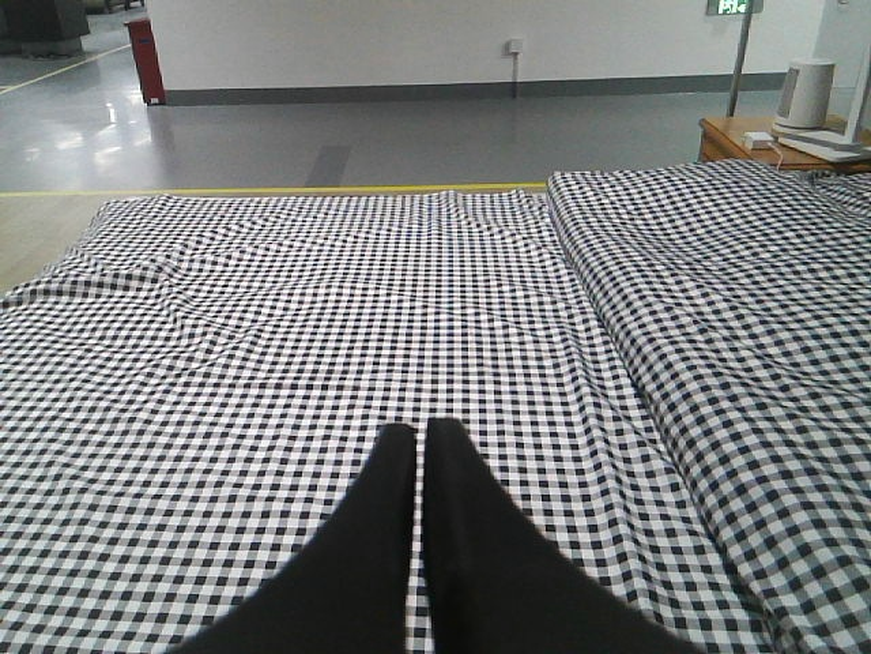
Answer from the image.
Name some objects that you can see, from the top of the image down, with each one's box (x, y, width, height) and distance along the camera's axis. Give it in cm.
- white cylindrical object: [774, 59, 62, 70]; 180.6 cm
- black and white checkered tablecloth: [550, 161, 321, 492]; 92.0 cm
- black and white checkered tablecloth: [0, 192, 772, 461]; 90.2 cm

